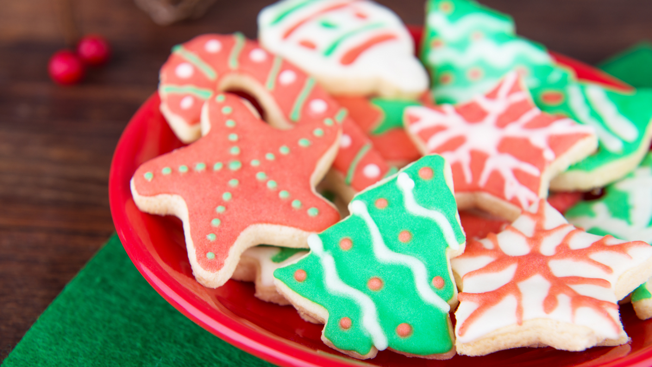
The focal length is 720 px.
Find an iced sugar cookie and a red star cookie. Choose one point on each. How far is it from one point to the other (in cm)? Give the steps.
Iced sugar cookie: at (268, 90), depth ≈ 28.4 cm
Red star cookie: at (240, 186), depth ≈ 24.2 cm
Offset in the image plane ≈ 3.8 cm
Depth offset = 28.4 - 24.2 = 4.2 cm
Distance = √(offset in the image plane² + depth offset²) = √(3.8² + 4.2²) = 5.7 cm
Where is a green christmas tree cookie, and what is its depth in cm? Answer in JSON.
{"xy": [385, 267], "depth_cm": 22.8}
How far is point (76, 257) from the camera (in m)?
0.29
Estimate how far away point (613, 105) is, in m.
0.28
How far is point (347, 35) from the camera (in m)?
0.30
